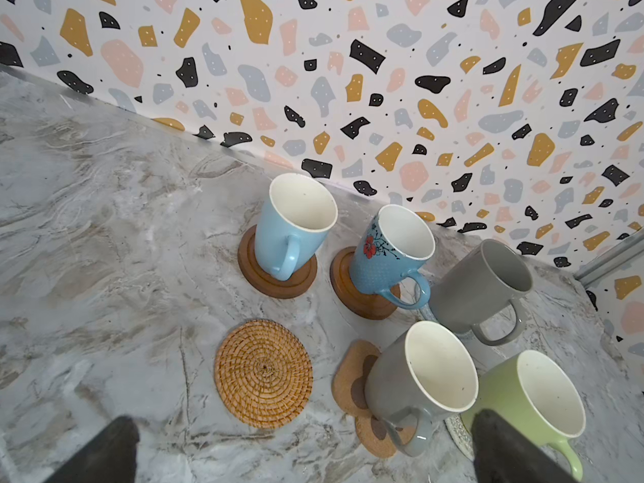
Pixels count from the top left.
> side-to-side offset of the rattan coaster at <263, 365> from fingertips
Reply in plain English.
That's 42 millimeters to the left.
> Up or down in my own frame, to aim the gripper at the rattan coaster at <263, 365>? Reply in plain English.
In the end effector's frame, pointing straight at the rattan coaster at <263, 365> requires the gripper to move down.
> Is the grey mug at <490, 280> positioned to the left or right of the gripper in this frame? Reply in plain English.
From what I can see, right.
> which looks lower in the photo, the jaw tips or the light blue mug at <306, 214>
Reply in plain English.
The jaw tips are lower in the photo.
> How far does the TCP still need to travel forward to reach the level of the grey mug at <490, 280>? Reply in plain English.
Looks like 297 millimeters.
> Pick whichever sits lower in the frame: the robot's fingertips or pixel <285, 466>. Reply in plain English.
Pixel <285, 466> is lower in the frame.
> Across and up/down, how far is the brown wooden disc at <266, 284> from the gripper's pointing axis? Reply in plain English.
In the gripper frame, pointing the fingers straight at the brown wooden disc at <266, 284> calls for a shift of 45 millimeters to the left and 151 millimeters down.
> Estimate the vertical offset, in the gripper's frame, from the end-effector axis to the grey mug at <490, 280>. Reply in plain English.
For the arm to point straight at the grey mug at <490, 280>, its up/down shift in the gripper's own frame is 152 millimeters down.
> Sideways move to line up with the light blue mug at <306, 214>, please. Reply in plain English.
5 millimeters to the right to line up with the light blue mug at <306, 214>.
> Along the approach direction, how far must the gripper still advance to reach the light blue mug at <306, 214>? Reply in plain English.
322 millimeters along the approach axis.
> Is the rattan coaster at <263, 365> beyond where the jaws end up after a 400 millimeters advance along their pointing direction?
No
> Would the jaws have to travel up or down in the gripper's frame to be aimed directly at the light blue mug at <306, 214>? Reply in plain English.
In the tool frame, the vertical direction toward the light blue mug at <306, 214> is down.
